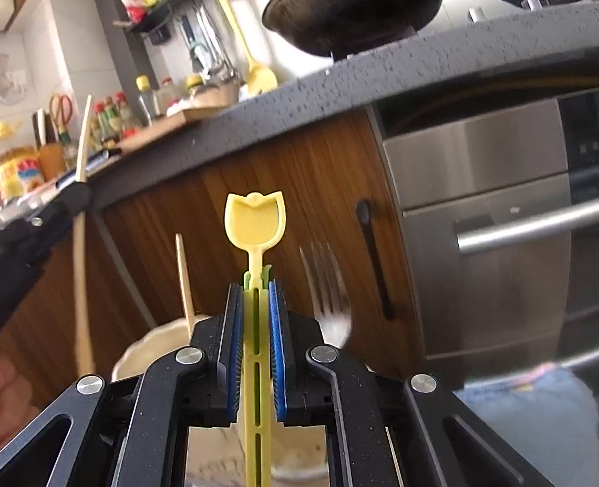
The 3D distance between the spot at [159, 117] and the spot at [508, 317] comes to 0.887 m.
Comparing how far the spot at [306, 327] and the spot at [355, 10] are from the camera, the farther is the spot at [355, 10].
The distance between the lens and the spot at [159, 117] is 0.772 m.
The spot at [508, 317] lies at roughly 0.334 m from the camera.
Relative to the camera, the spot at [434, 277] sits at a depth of 0.345 m.
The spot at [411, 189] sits 0.313 m from the camera.
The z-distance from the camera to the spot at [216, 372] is 0.078 m.
